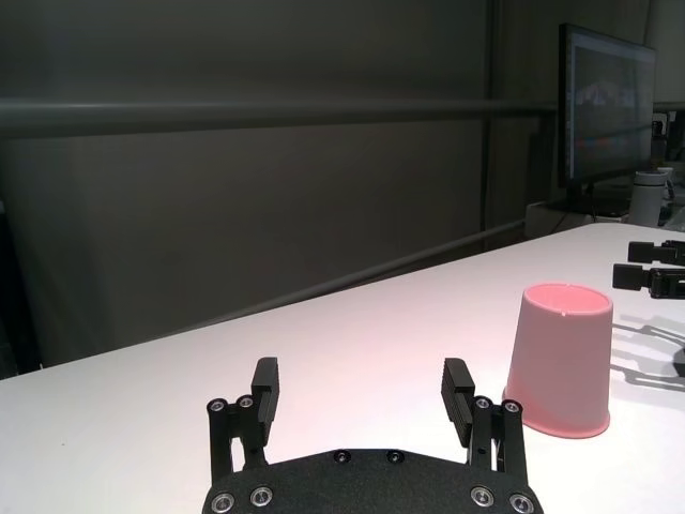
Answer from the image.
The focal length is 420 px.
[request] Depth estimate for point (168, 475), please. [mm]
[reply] approx. 249 mm
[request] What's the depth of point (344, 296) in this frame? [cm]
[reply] approx. 51.2 cm
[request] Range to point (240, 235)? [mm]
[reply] approx. 932 mm
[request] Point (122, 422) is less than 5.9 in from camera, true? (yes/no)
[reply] no
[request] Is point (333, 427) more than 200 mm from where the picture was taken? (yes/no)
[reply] yes
